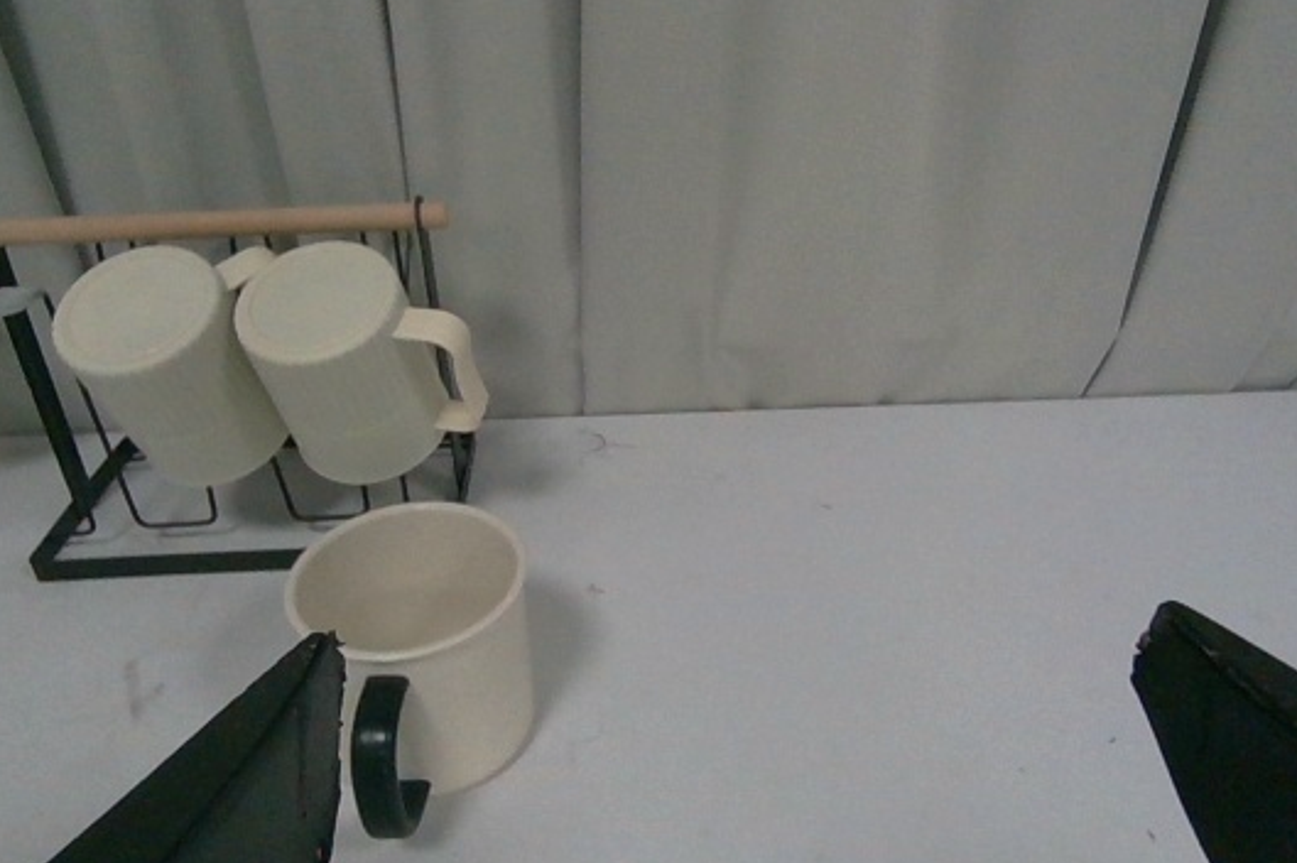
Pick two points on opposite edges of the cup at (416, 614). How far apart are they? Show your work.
Real size ~ 12.0 cm
Edges: (380, 511), (477, 783)
Apparent size = sqrt((477 - 380)**2 + (783 - 511)**2) = 289 px
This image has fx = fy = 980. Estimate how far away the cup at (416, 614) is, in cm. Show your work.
Depth = focal length * real size / apparent size = 980 * 12.0 / 289 = 40.7 cm
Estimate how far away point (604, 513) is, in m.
0.559
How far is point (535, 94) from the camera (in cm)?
51.4
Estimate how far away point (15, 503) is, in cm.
58.0
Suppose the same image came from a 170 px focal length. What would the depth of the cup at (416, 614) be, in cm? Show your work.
Depth = focal length * real size / apparent size = 170 * 12.0 / 289 = 7.1 cm
